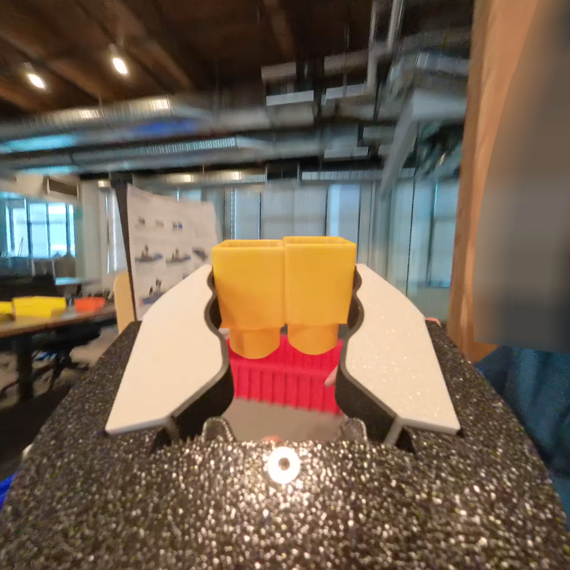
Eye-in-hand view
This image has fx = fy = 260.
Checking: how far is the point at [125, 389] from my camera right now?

0.07 m, roughly.

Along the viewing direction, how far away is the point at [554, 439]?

0.34 m, roughly.

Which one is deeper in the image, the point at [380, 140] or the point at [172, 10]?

The point at [380, 140] sits farther back.

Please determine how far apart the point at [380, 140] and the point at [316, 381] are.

Straight line: 3.83 m.

